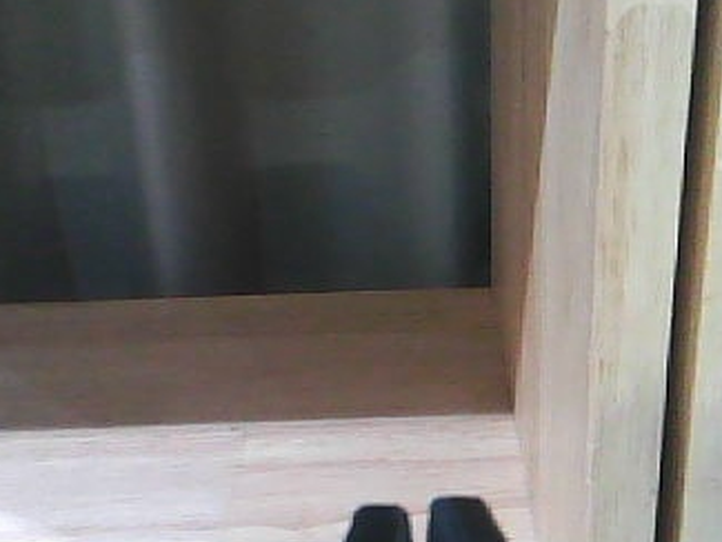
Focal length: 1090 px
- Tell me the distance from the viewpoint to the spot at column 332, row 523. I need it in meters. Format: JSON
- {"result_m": 0.389}
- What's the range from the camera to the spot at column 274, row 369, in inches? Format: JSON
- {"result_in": 19.5}
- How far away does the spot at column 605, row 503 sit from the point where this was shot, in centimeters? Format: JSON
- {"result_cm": 26.0}
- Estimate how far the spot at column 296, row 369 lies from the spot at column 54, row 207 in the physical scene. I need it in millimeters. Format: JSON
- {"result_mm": 215}
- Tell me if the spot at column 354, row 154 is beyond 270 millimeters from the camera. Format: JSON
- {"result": true}
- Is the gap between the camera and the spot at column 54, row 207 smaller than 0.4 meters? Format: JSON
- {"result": false}
